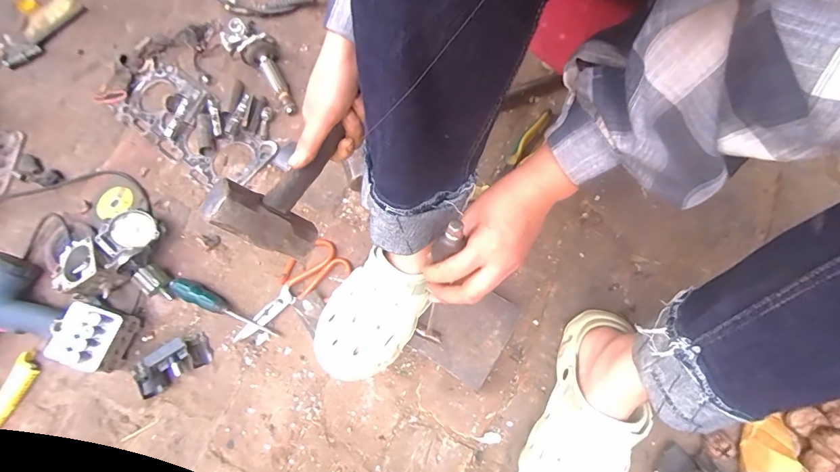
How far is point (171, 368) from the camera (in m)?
0.570
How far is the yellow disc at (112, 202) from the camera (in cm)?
68.3
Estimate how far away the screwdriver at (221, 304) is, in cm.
59.9
